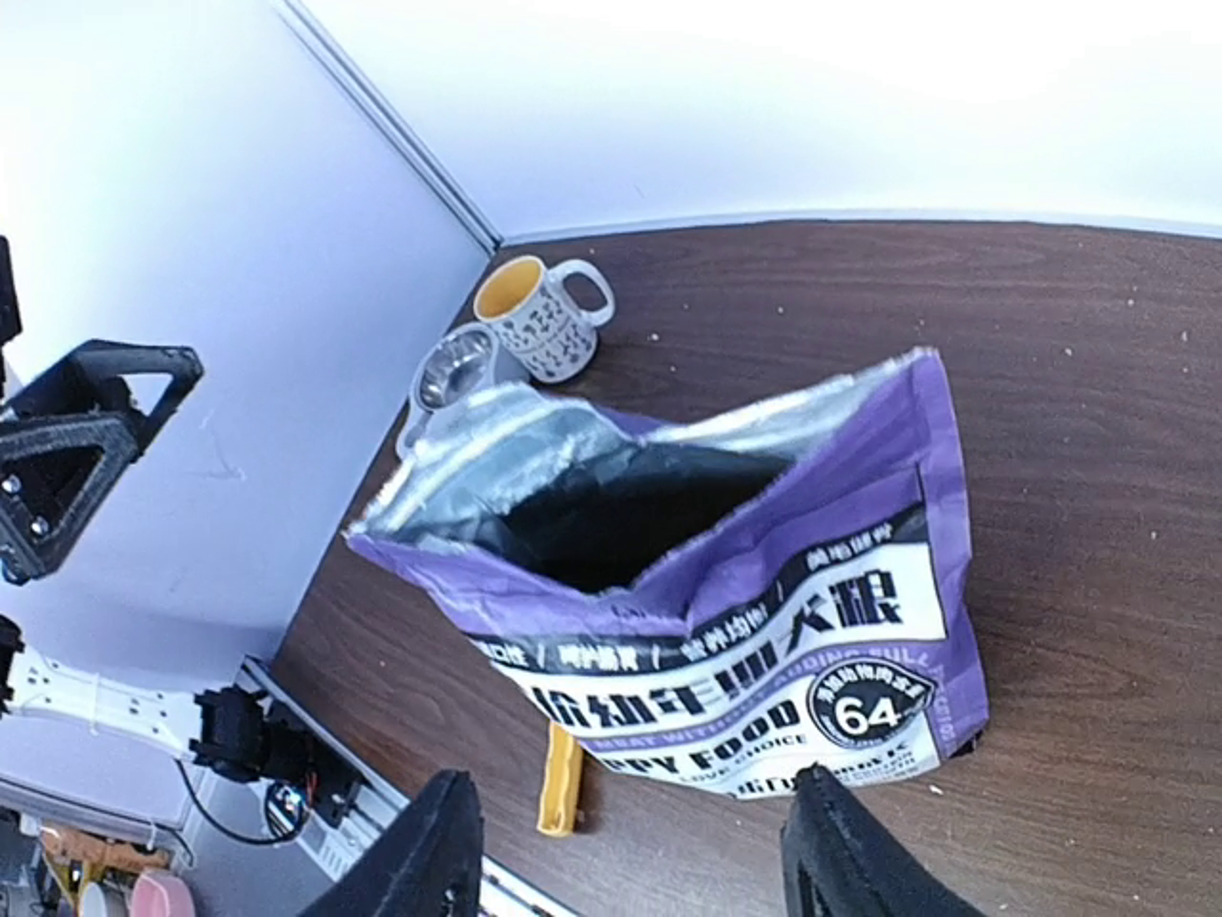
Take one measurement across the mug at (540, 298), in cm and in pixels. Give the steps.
Actual span ≈ 13.3 cm
Edge pixels: (506, 264), (593, 350)
Span in pixels = √((593 - 506)² + (350 - 264)²) = 122 px
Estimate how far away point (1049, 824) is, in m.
0.298
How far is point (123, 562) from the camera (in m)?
0.599
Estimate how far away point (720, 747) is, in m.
0.273
